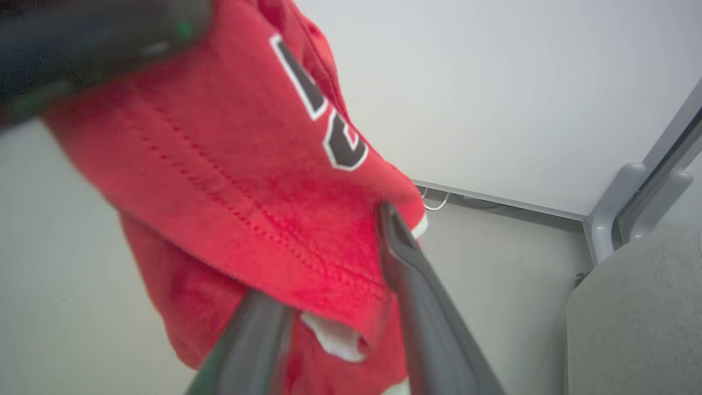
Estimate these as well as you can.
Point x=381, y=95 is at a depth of 63.7 centimetres.
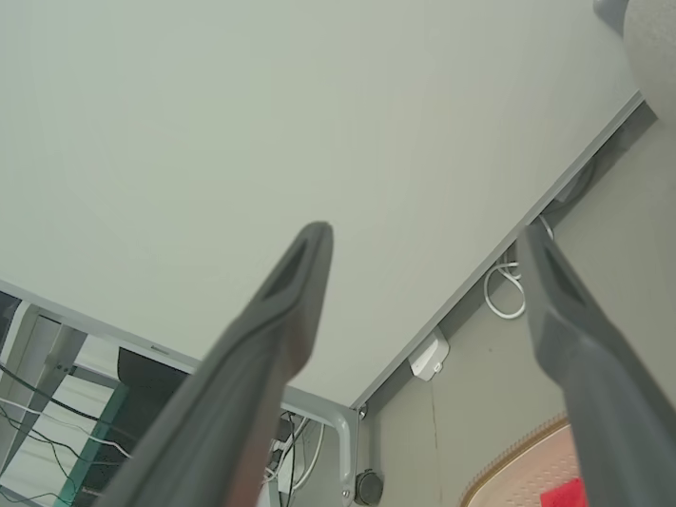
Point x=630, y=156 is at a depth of 72.0 centimetres.
